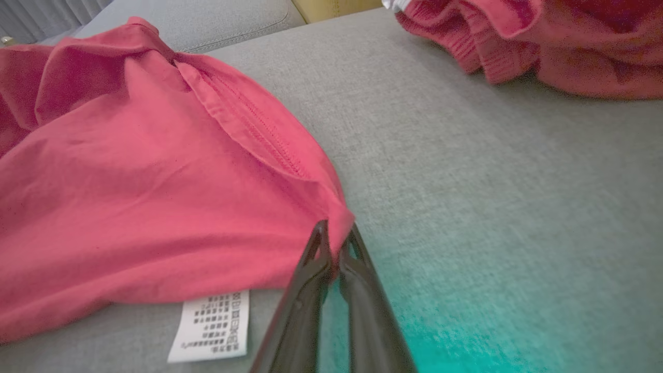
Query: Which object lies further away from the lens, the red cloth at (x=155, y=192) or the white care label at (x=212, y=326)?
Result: The farther one is the red cloth.
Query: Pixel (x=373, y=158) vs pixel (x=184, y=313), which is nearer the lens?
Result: Looks like pixel (x=184, y=313).
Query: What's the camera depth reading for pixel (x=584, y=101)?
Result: About 131 mm.
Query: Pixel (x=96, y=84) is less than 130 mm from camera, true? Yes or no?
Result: No
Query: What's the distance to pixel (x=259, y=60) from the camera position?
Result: Somewhere near 214 mm.
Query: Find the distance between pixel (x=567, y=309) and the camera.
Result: It's roughly 79 mm from the lens.
